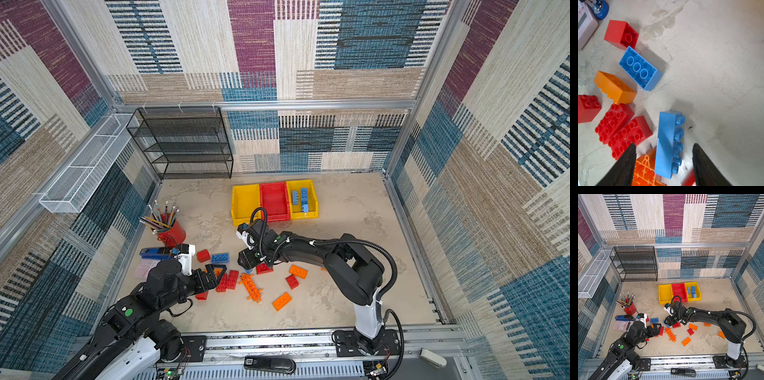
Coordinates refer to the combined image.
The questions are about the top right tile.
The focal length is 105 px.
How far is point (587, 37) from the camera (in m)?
0.236
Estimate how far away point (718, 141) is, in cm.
12.5
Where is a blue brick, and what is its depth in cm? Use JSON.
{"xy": [668, 145], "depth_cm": 12.0}
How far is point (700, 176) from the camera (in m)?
0.079
